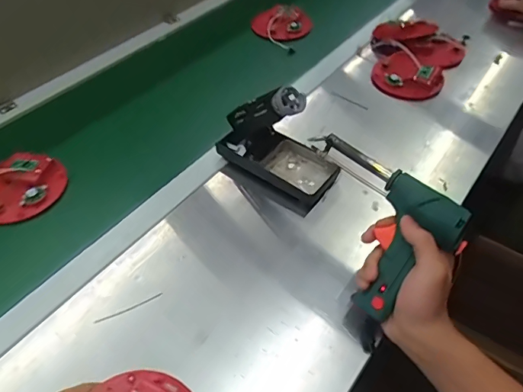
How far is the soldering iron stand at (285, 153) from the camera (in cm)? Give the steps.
Edges: (238, 106), (331, 187)
Real size ~ 16.7 cm
Size in the image = sqrt((331 - 238)**2 + (187 - 106)**2) = 123 px
Focal length ~ 420 px
Depth = focal length * real size / size in the image = 420 * 16.7 / 123 = 57.0 cm
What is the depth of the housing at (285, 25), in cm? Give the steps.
Edges: (250, 22), (313, 26)
Real size ~ 13.6 cm
Size in the image = sqrt((313 - 250)**2 + (26 - 22)**2) = 63 px
Depth = focal length * real size / size in the image = 420 * 13.6 / 63 = 90.7 cm
